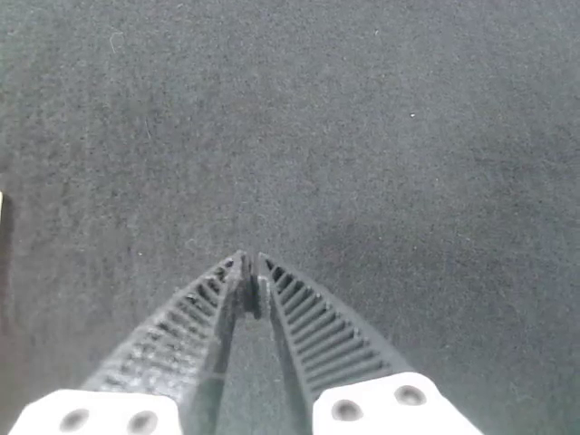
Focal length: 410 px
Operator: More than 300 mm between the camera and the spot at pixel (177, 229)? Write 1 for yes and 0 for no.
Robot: 0
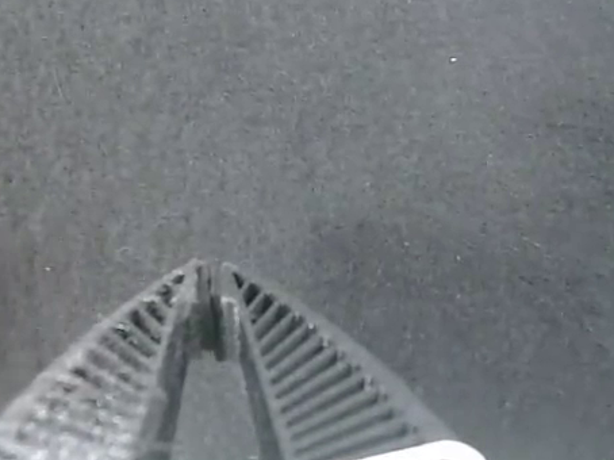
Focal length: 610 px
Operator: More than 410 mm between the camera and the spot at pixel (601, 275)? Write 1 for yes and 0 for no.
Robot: 0
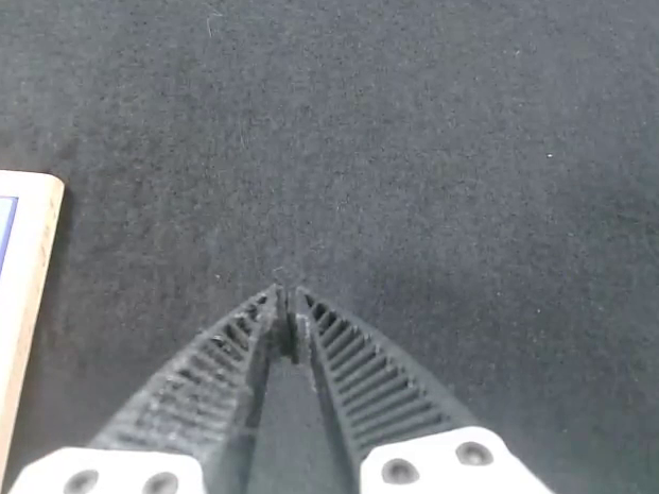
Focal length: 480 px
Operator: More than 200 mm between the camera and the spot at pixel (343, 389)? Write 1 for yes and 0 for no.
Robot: 0
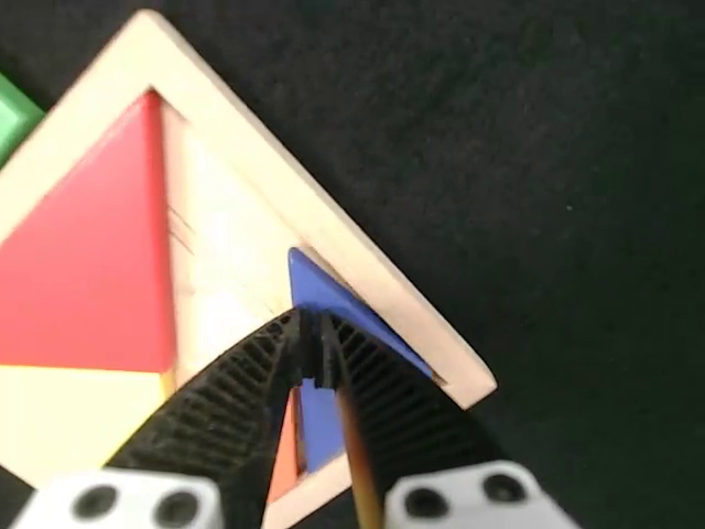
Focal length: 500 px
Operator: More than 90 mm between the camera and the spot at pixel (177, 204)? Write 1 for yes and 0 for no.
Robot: 1
